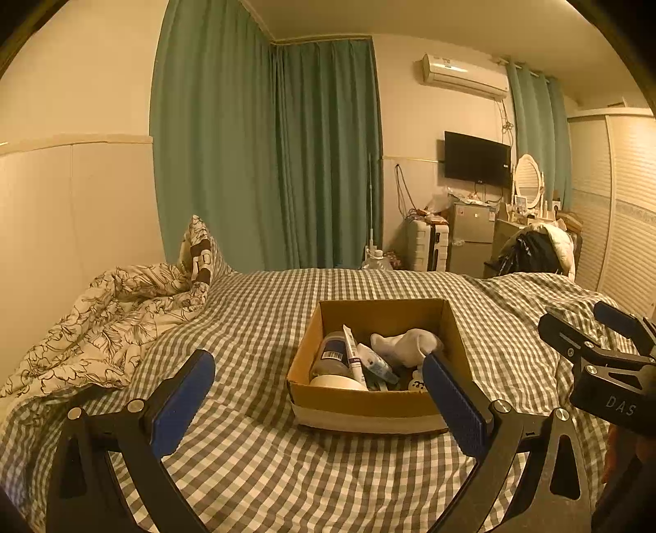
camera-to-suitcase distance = 1.77 meters
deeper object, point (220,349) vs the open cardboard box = Point (220,349)
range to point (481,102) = 1.58 meters
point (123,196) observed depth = 0.53 meters
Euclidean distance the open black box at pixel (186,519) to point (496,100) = Not in this picture
